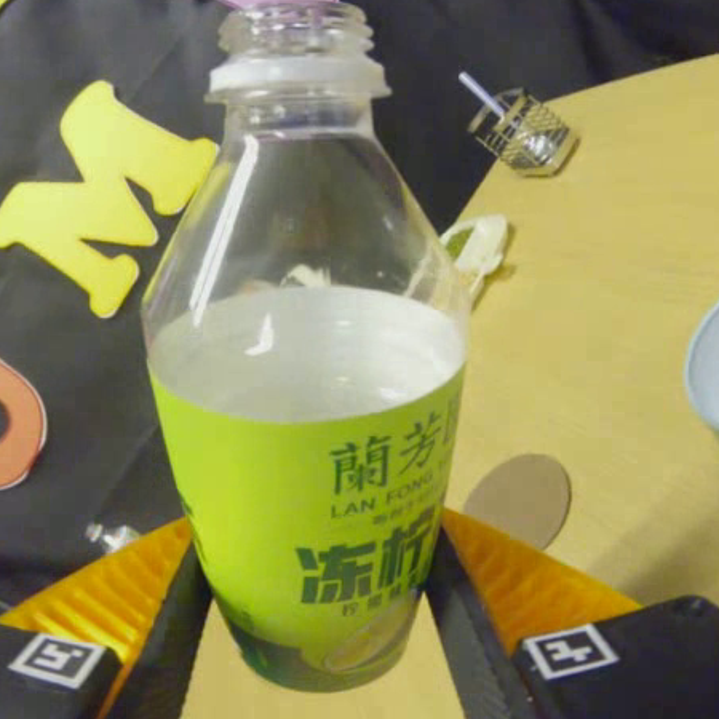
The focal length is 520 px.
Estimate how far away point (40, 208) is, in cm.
72.1
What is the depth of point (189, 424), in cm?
8.1
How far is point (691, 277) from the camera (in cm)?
30.0
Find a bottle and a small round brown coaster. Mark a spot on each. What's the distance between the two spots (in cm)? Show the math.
Bottle: at (309, 299), depth: about 7.7 cm
Small round brown coaster: at (521, 494), depth: about 31.5 cm
Offset in the image plane: about 20.6 cm
Depth offset = 31.5 - 7.7 = 23.8 cm
Straight-line distance = sqrt(offset in the image plane^2 + depth offset^2) = sqrt(20.6^2 + 23.8^2) = 31.5 cm
